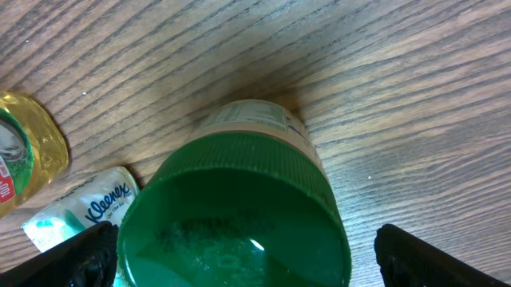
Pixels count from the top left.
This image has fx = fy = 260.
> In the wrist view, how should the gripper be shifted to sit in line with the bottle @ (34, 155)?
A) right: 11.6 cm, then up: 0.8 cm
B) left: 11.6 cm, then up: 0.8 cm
B)
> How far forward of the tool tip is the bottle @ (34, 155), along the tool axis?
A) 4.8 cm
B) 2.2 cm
A)
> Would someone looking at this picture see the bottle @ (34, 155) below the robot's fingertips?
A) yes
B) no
B)
